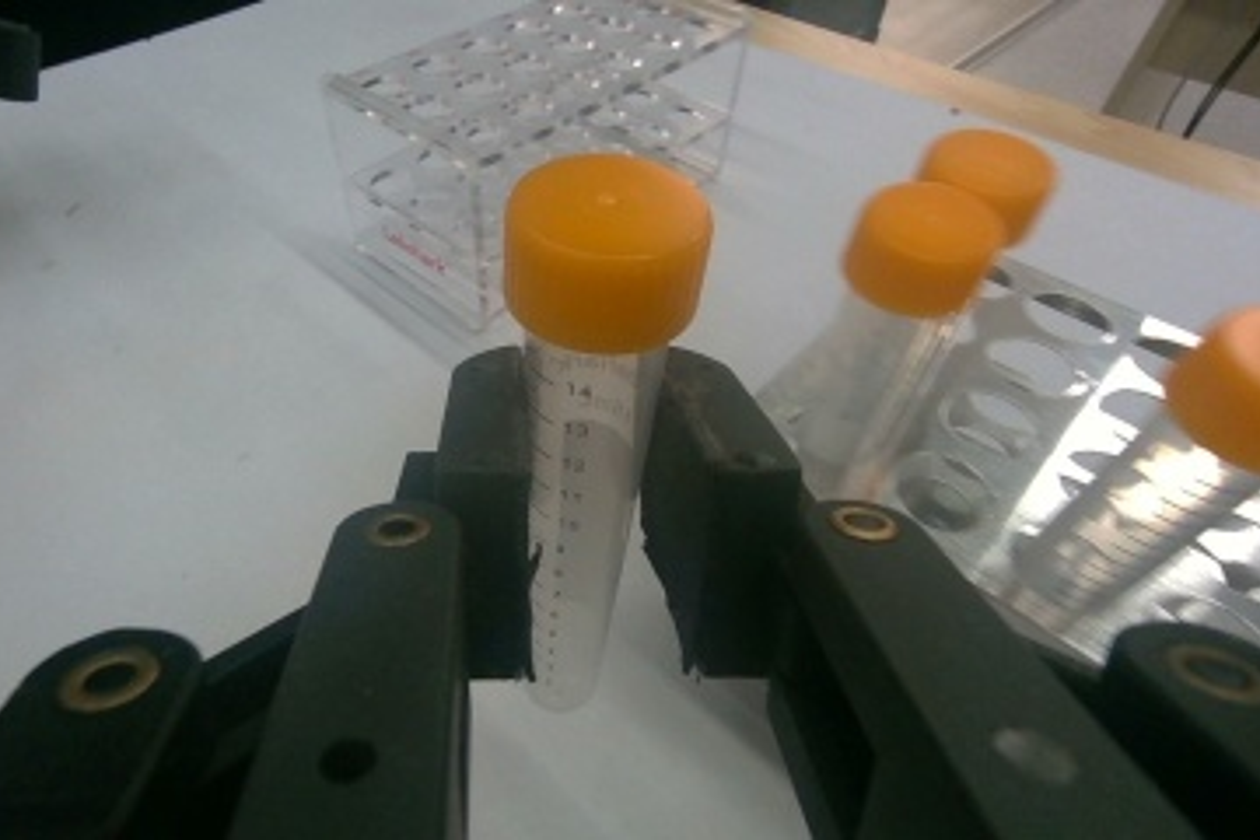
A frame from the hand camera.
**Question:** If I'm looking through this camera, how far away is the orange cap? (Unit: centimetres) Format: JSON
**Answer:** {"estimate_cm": 6.6}

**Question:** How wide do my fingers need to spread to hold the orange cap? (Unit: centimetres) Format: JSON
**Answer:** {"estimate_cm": 1.9}

